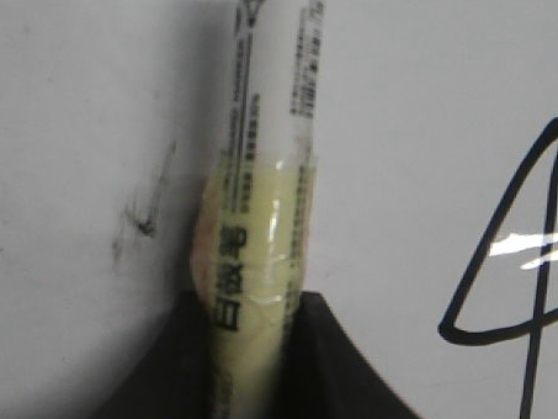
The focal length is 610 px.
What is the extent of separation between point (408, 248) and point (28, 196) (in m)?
0.091

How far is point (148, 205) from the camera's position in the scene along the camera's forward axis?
13.4 cm

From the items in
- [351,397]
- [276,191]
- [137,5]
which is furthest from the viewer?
[137,5]

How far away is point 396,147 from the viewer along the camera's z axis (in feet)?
0.503

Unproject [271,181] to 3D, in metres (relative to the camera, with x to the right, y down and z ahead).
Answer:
(-0.001, -0.005, 0.106)

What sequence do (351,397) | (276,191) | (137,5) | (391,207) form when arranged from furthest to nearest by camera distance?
(391,207) → (137,5) → (276,191) → (351,397)

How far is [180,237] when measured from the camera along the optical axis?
13.7 centimetres

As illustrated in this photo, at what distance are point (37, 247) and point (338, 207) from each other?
6.9cm

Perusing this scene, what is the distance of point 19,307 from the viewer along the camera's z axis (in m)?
0.127

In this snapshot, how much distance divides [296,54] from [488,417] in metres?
0.115

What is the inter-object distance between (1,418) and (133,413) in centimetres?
7.0

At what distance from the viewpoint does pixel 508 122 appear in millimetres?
164

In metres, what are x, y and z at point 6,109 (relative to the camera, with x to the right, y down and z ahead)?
(-0.056, -0.021, 0.123)

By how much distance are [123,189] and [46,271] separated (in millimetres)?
24

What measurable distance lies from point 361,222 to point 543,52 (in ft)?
0.228

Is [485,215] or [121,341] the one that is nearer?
[121,341]

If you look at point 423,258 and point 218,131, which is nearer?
point 218,131

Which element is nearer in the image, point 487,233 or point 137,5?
point 137,5

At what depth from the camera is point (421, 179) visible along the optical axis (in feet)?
0.513

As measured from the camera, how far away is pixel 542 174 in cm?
16.9

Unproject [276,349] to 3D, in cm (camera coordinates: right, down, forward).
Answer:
(-0.1, 2.4, 10.9)

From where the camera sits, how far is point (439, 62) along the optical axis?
15.5 centimetres

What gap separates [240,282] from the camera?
107 millimetres
